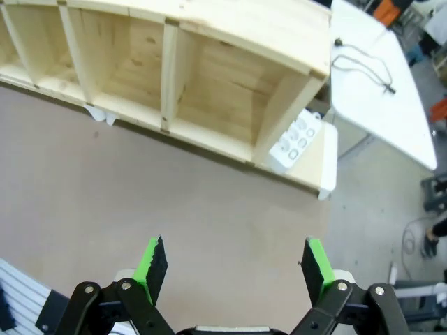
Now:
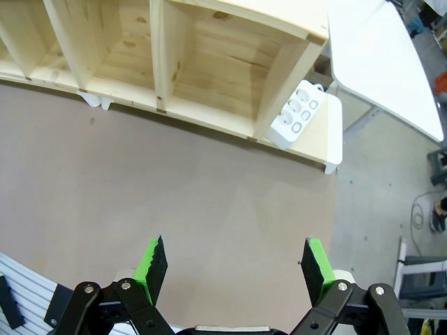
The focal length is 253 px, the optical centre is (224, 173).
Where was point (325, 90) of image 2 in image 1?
[322, 117]
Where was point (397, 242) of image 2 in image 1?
[387, 267]
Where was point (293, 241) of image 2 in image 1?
[285, 263]
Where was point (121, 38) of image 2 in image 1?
[129, 55]
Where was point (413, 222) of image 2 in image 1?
[405, 248]
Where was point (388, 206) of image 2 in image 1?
[380, 232]
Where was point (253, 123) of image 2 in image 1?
[252, 148]
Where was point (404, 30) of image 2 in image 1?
[403, 59]
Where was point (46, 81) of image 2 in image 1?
[54, 91]
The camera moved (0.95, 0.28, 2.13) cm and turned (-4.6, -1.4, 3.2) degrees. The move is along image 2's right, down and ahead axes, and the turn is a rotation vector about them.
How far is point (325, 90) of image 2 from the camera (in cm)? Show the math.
Match in image 1: (322, 117)
Lens distortion: too large to triangulate
Estimated depth ≈ 179.1 cm
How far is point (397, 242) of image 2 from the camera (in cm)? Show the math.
Match in image 1: (387, 267)
Lens distortion: too large to triangulate
Estimated depth ≈ 157.1 cm
